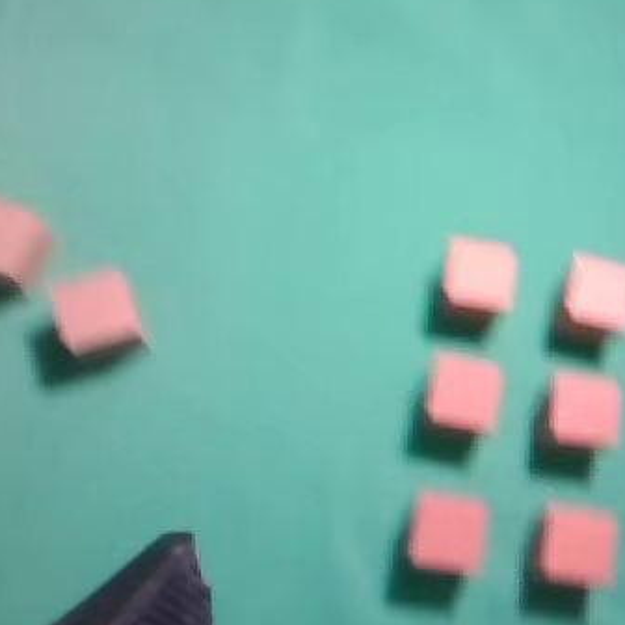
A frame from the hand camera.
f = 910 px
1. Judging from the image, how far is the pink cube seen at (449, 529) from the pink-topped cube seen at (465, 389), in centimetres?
I'd say 6 cm.
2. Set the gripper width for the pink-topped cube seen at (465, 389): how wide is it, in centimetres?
My estimate is 3 cm.
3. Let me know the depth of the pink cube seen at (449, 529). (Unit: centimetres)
I'd say 38 cm.
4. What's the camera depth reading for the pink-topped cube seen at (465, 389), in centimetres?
Around 40 cm.
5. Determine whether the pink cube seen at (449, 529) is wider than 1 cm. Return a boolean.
True
